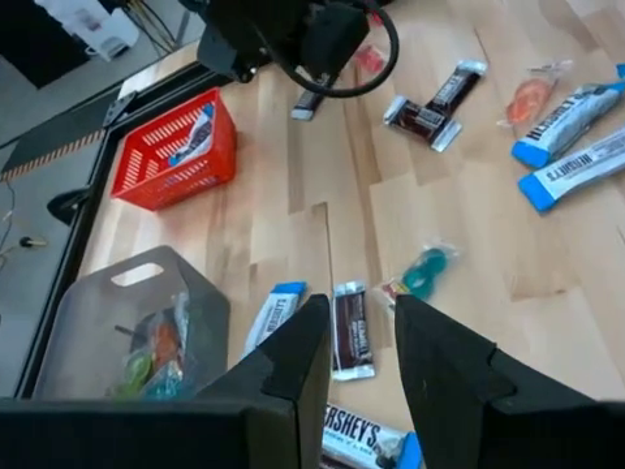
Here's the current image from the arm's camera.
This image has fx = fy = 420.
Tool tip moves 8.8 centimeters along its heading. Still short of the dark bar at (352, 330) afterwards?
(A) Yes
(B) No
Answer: (A)
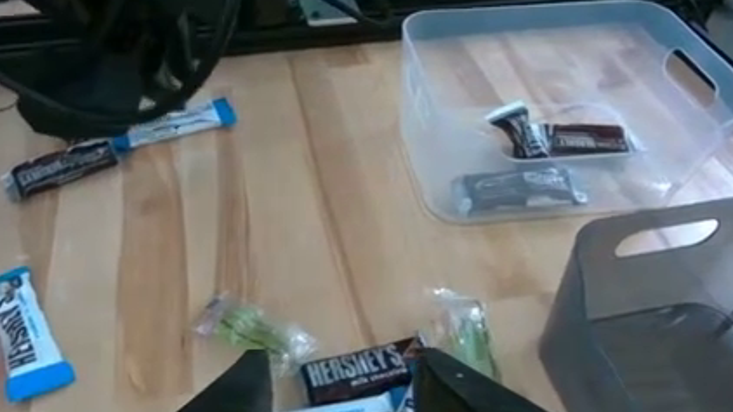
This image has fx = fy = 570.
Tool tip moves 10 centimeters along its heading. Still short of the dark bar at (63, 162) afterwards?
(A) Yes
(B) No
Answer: (A)
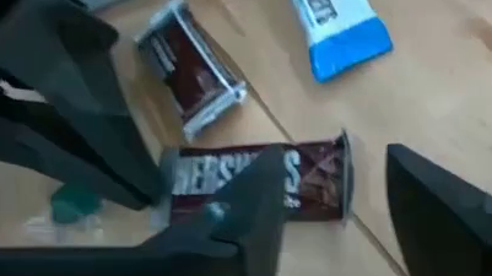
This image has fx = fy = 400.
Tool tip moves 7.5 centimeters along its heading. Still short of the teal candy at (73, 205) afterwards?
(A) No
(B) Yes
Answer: (A)
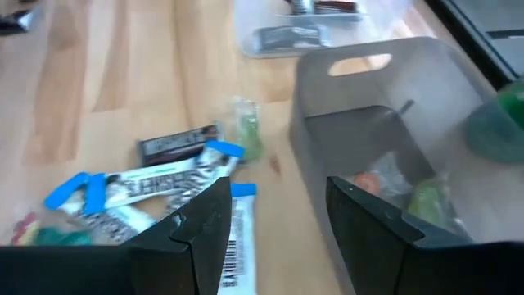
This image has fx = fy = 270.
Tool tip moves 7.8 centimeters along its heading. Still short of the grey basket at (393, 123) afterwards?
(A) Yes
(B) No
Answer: (A)
